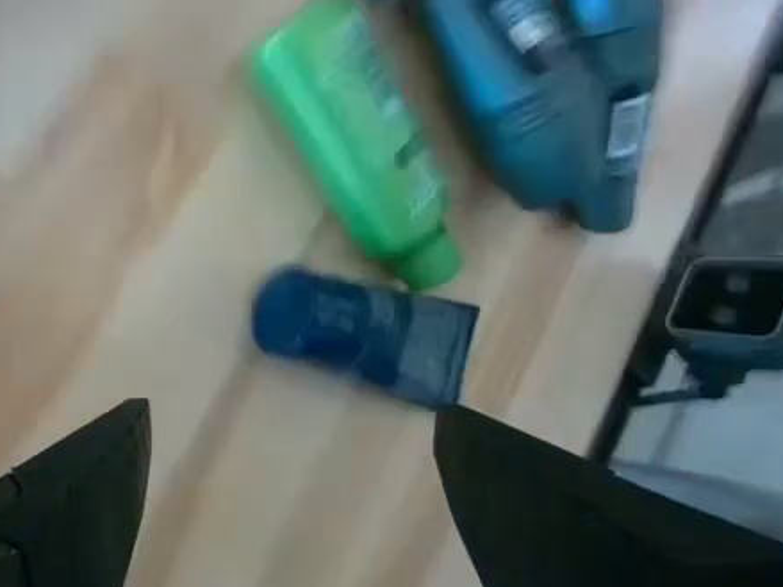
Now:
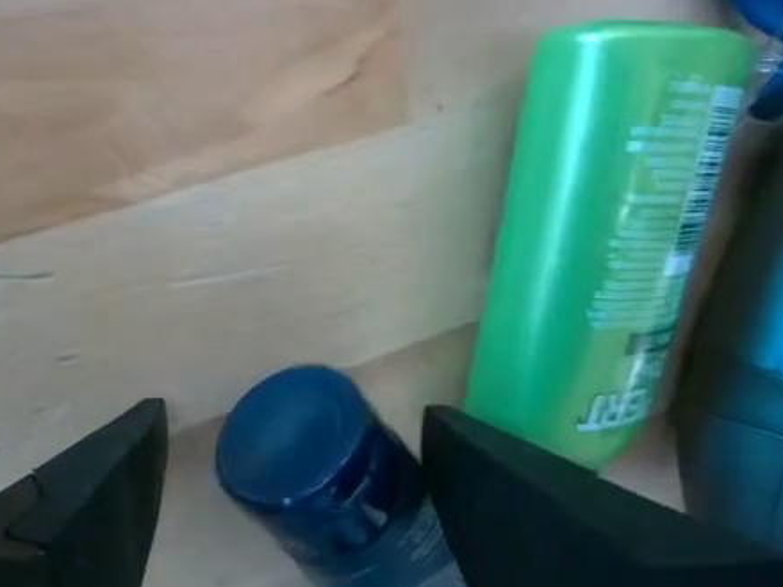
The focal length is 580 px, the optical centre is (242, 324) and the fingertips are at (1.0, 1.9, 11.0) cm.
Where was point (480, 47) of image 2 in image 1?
[221, 89]
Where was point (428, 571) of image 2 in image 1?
[405, 333]
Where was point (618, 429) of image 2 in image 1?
[433, 200]
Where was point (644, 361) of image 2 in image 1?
[418, 158]
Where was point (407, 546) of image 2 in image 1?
[379, 325]
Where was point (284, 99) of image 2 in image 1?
[157, 184]
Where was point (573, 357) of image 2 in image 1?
[382, 185]
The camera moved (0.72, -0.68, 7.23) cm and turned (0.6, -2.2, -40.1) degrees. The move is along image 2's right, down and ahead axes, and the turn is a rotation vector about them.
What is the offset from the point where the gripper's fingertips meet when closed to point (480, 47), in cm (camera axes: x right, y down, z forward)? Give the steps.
In image 1: (221, 89)
Lens distortion: small
With the camera's turn undone = (221, 89) rotated by (-0.6, 2.2, 40.1) degrees = (396, 144)
Shift in y = 144 - 47 = 97 px
Pixels from centre = 144 - 324 = -180 px
Depth = (focal length * move down - pixels from centre * move ahead) / shift = (580 * (-0.68) - (-180) * 7.23) / 97 = (-394.4 - (-1301.4)) / 97 = 907 / 97 = 9.4 cm
Right of the camera = (x - centre x) * depth / focal length = (480 - 242) * 9.4 / 580 = 3.9 cm
Down from the camera = (y - centre y) * depth / focal length = (47 - 324) * 9.4 / 580 = -4.5 cm
Offset = (right, down, depth) - fingertips = (3.9, -4.5, 9.4) - (1.0, 1.9, 11.0) = (2.9, -6.4, -1.6) cm
Is that point where the fingertips would close? no
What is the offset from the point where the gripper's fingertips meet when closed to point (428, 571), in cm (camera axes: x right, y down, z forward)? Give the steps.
In image 1: (405, 333)
Lens distortion: small
With the camera's turn undone = (405, 333) rotated by (-0.6, 2.2, 40.1) degrees = (381, 450)
Shift in y = 450 - 571 = -121 px
Pixels from centre = 450 - 324 = 126 px
Depth = (focal length * move down - pixels from centre * move ahead) / shift = (580 * (-0.68) - 126 * 7.23) / (-121) = (-394.4 - 910.98) / (-121) = -1305.38 / (-121) = 10.8 cm
Right of the camera = (x - centre x) * depth / focal length = (428 - 242) * 10.8 / 580 = 3.5 cm
Down from the camera = (y - centre y) * depth / focal length = (571 - 324) * 10.8 / 580 = 4.6 cm
Offset = (right, down, depth) - fingertips = (3.5, 4.6, 10.8) - (1.0, 1.9, 11.0) = (2.5, 2.7, -0.2) cm
Is that point where the fingertips would close? no
